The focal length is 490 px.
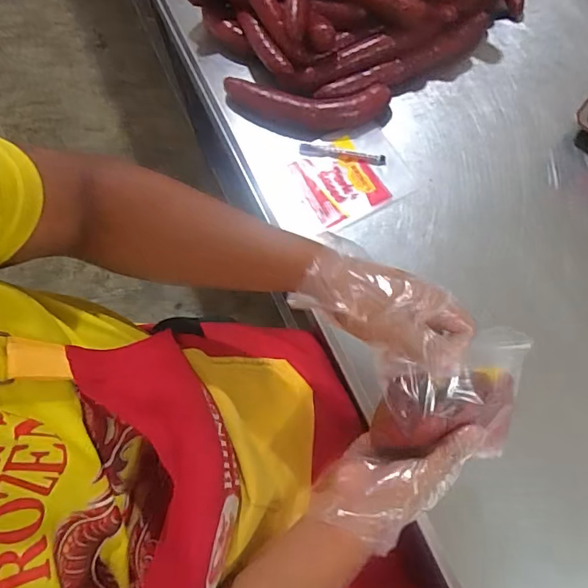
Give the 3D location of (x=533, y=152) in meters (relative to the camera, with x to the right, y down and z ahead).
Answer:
(0.377, -0.224, 0.772)

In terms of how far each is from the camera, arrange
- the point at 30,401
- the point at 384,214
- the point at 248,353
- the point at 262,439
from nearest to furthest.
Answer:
1. the point at 30,401
2. the point at 262,439
3. the point at 248,353
4. the point at 384,214

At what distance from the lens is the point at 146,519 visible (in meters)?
0.35

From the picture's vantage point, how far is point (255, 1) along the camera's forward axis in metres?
0.77

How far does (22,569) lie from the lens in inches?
10.68

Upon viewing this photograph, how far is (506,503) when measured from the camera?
0.61 metres

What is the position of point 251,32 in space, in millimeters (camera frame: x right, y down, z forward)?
(-68, -418, 786)

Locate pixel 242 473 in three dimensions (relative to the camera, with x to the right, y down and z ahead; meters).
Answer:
(-0.051, 0.178, 0.484)

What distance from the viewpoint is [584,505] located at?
610 mm

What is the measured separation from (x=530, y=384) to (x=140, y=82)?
1.66 m

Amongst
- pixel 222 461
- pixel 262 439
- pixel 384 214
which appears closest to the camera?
pixel 222 461

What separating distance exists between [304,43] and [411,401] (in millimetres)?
587

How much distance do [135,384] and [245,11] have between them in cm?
64.8

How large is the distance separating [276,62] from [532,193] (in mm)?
449

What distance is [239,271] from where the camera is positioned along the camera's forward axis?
1.510 ft

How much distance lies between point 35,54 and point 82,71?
0.20 metres

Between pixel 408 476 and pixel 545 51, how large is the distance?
2.537 feet

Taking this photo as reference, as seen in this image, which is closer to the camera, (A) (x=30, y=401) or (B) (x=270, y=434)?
(A) (x=30, y=401)

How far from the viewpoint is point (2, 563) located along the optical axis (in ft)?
0.87

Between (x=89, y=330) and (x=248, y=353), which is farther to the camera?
(x=248, y=353)

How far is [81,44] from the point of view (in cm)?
183.4

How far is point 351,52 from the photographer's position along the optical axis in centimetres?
77.5

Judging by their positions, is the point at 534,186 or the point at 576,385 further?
the point at 534,186
